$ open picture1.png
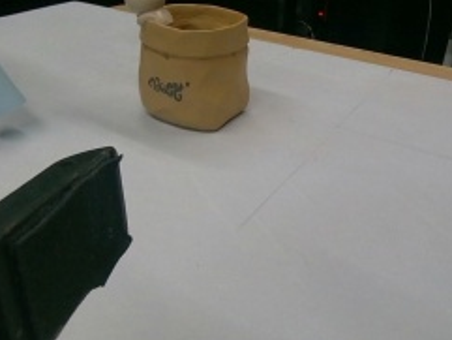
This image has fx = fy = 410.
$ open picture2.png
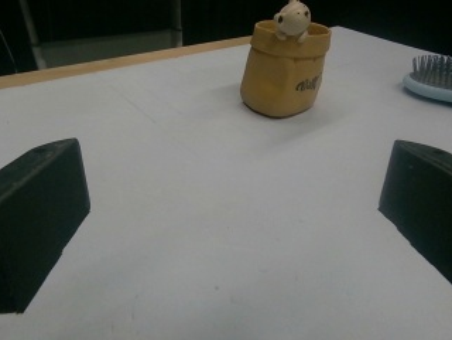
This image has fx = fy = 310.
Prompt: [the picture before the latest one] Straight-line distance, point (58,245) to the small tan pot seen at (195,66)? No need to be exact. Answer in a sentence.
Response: The straight-line distance between point (58,245) and the small tan pot seen at (195,66) is 225 mm.

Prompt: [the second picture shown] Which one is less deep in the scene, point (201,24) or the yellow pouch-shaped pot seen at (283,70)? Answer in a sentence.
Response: The nearer to the camera, of point (201,24) and the yellow pouch-shaped pot seen at (283,70), is the yellow pouch-shaped pot seen at (283,70).

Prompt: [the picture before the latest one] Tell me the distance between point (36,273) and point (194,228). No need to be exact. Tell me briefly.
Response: The Euclidean distance from point (36,273) to point (194,228) measures 159 mm.

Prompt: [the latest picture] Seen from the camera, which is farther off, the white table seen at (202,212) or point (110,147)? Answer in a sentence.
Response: Depth comparison of the white table seen at (202,212) and point (110,147): the farther is point (110,147).

